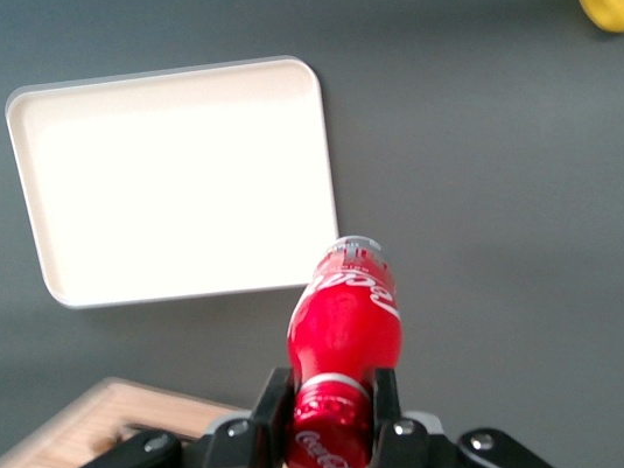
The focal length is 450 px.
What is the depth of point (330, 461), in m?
0.128
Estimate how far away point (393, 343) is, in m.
0.172
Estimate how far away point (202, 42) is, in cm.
51.1
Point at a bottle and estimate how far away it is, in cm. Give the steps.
Position in the image: (345, 328)
Endpoints: (290, 361), (395, 363)
Span in the image = √((395 − 290)² + (363 − 361)²) = 105 px
Real span ≈ 3.9 cm
Depth = focal length × real span / span in the image = 450 × 3.9 / 105 = 16.7 cm
